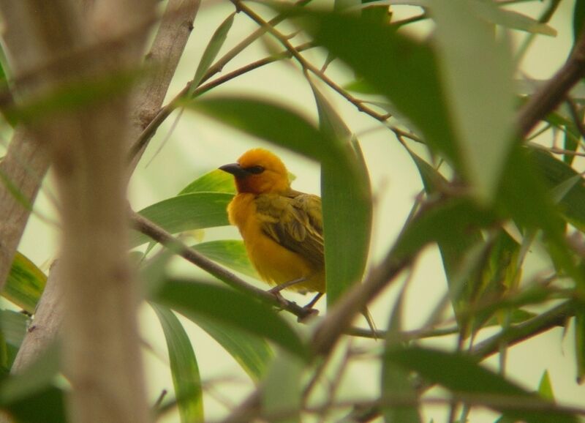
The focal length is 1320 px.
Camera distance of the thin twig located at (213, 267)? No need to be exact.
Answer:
about 25 in
